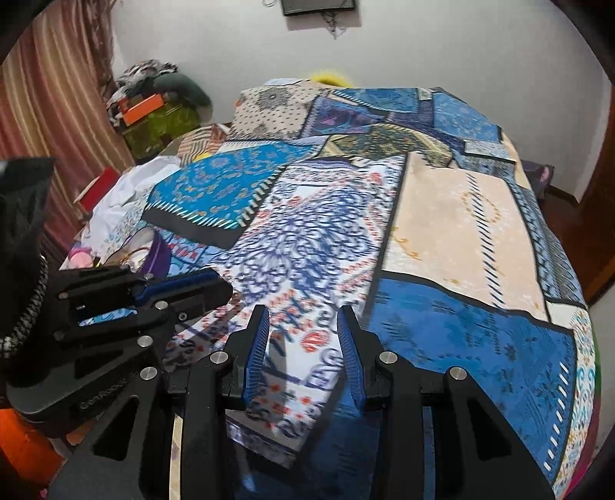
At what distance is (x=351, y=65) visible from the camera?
100.1 centimetres

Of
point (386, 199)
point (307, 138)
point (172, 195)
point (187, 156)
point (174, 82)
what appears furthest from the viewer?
point (174, 82)

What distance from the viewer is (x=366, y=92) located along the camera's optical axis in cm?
58.5

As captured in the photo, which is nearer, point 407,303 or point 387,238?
point 407,303

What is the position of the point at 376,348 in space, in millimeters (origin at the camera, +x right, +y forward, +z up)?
(30, 85, -37)

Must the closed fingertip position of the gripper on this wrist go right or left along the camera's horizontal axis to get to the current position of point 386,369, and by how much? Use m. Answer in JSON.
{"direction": "right", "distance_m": 0.029}

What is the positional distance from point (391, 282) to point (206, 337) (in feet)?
0.414

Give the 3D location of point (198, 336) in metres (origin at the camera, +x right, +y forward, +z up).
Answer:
(-0.067, 0.142, -0.055)

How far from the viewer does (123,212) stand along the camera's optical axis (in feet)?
2.000

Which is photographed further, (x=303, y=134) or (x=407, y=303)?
(x=303, y=134)

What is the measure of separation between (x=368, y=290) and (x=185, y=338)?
126 millimetres

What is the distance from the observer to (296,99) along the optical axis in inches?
20.90

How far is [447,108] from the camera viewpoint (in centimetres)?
47.4

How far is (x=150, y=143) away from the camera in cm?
125.2

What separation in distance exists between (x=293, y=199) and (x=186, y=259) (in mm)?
144

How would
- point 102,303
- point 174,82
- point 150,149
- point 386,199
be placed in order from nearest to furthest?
point 102,303 → point 386,199 → point 174,82 → point 150,149

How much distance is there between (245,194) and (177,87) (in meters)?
1.512

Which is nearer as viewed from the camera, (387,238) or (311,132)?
(387,238)

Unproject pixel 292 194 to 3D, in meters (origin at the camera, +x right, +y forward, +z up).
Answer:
(-0.009, 0.286, 0.074)

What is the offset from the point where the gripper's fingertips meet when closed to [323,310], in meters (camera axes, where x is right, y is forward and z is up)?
(0.014, 0.013, 0.002)

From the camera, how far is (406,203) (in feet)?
0.667

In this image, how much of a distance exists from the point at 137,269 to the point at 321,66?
4.652 ft

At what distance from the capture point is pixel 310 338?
0.131 m

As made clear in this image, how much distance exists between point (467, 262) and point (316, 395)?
16.3cm

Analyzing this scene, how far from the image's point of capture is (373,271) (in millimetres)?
156

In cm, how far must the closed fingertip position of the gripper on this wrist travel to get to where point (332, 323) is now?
2.0

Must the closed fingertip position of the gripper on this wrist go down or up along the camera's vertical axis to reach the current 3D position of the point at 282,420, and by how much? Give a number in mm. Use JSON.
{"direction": "down", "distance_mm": 41}
